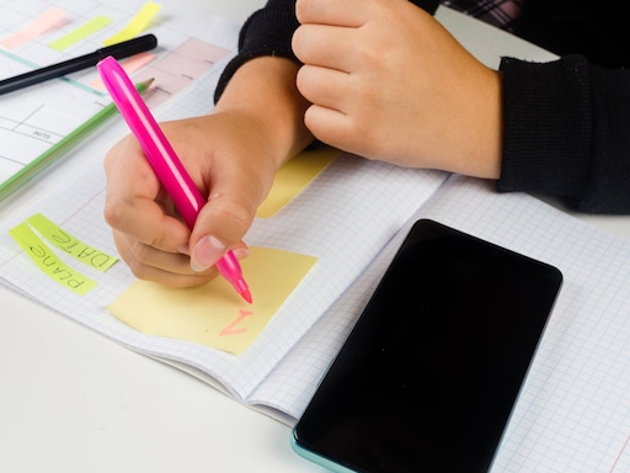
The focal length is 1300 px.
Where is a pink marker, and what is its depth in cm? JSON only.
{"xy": [164, 160], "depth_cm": 64.8}
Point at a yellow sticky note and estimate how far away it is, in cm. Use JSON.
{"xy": [217, 303], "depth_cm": 66.4}
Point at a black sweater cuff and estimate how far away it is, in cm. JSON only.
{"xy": [546, 126], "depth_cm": 73.9}
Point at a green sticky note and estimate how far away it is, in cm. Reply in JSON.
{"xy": [71, 244], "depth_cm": 69.8}
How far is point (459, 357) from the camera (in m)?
0.628
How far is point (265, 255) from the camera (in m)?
0.689
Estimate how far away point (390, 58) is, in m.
0.727
